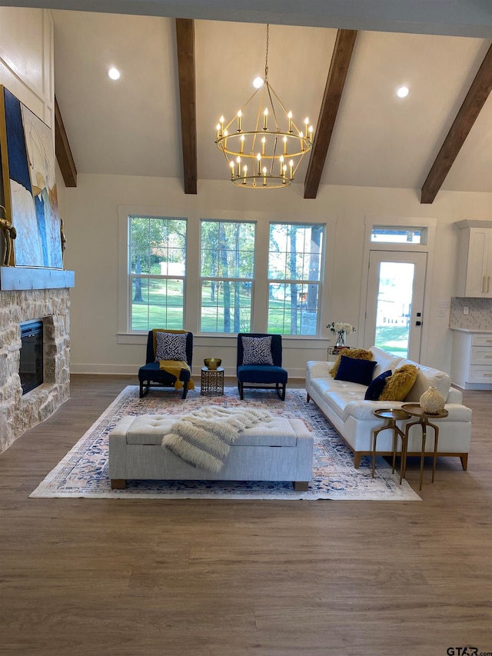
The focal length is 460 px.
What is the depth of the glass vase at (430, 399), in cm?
355.9
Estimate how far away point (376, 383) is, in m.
4.113
